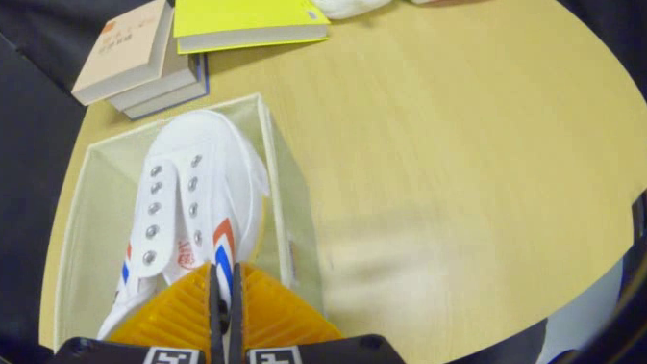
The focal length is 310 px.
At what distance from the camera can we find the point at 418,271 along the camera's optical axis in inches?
12.17

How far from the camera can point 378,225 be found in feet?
1.119

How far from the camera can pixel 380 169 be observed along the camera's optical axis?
14.73 inches

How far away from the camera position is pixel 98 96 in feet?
1.280

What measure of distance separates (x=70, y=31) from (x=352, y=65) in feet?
2.622

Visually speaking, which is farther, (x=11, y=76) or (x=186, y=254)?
(x=11, y=76)

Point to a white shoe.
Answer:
[188,196]

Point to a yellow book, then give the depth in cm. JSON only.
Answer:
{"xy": [245, 19], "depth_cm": 44.3}

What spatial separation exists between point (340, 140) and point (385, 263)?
188 millimetres

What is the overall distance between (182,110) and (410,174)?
15.33 inches

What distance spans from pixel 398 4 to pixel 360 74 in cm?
26.4

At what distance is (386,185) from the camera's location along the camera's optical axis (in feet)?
1.192

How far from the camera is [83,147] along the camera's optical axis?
1.549 ft

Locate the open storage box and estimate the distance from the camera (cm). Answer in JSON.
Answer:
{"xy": [84, 215], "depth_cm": 22.5}

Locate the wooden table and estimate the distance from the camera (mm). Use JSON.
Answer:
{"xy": [468, 130], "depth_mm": 378}

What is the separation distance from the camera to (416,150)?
0.378m

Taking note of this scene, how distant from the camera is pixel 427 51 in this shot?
18.05 inches

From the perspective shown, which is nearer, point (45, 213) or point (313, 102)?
point (313, 102)

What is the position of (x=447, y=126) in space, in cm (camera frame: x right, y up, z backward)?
(17.1, 7.5, -38.7)

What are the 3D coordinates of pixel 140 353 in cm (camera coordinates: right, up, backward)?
(-4.3, -5.8, -6.2)

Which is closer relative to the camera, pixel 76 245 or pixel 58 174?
pixel 76 245
